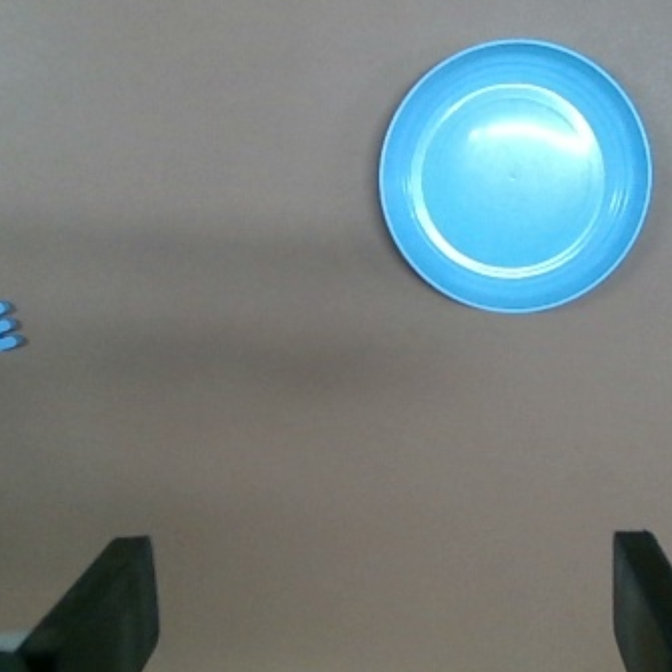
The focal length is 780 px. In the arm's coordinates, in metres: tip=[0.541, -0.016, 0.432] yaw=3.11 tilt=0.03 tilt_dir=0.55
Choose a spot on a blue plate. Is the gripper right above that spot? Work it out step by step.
Blue plate: pixel (516, 159)
Going straight down, the gripper lands at: (432, 267)
Error right in the image ≈ 0.063 m
Error up in the image ≈ 0.078 m
Image right, in the arm's axes = (cos(yaw), sin(yaw)) = (cos(3.11), sin(3.11)) = (-1.000, 0.032)
Image up, in the arm's axes = (-sin(yaw), cos(yaw)) = (-0.032, -1.000)
Move = error right × image right + error up × image up = 0.063 × (-1.000, 0.032) + 0.078 × (-0.032, -1.000) = (-0.065, -0.076) m
Goal = tip + move = (0.541, -0.016) + (-0.065, -0.076) = (0.476, -0.092) m
Length of the move = √((-0.065)² + (-0.076)²) = 0.100 m
Lined up (within 0.02 m)? 0.100 ≥ 0.02, so no
